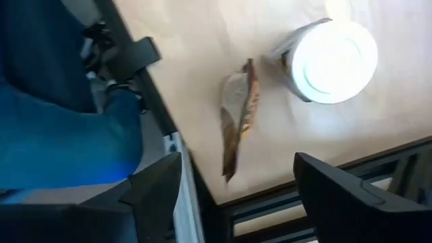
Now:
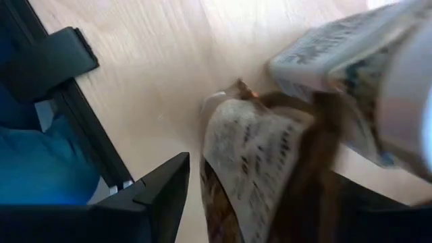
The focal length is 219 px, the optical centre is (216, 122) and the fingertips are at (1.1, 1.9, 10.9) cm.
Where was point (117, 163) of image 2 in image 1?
[167, 121]
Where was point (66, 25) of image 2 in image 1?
[144, 35]
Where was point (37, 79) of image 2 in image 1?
[126, 67]
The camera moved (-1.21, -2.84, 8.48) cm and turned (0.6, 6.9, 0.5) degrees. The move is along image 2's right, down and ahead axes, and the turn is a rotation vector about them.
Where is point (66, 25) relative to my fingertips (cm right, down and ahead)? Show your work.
Same point in image 1: (144, 35)
Lens distortion: small
Without the rotation = (144, 35) rotated by (-0.6, -6.9, -0.5) degrees = (113, 34)
Parallax in x = 113 - 66 = 47 px
Pixels from centre = 113 - 216 = -103 px
Depth = (focal length * move right - pixels from centre * move ahead) / parallax = (219 * (-1.21) - (-103) * 8.48) / 47 = (-264.99 - (-873.44)) / 47 = 608.45 / 47 = 12.9 cm
Right of the camera: about -9.0 cm
Down from the camera: about -5.8 cm
Offset = (right, down, depth) - fingertips = (-9.0, -5.8, 12.9) - (1.1, 1.9, 10.9) = (-10.1, -7.7, 2.0) cm
Would closing now pinch that exact spot? no
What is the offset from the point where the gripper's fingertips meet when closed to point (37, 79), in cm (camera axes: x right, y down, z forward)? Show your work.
Same point in image 1: (126, 67)
Lens distortion: small
Without the rotation = (126, 67) rotated by (-0.6, -6.9, -0.5) degrees = (93, 67)
Parallax in x = 93 - 37 = 56 px
Pixels from centre = 93 - 216 = -123 px
Depth = (focal length * move right - pixels from centre * move ahead) / parallax = (219 * (-1.21) - (-123) * 8.48) / 56 = (-264.99 - (-1043.04)) / 56 = 778.05 / 56 = 13.9 cm
Right of the camera: about -11.6 cm
Down from the camera: about -2.7 cm
Offset = (right, down, depth) - fingertips = (-11.6, -2.7, 13.9) - (1.1, 1.9, 10.9) = (-12.7, -4.6, 3.0) cm
Would closing now pinch that exact spot? no
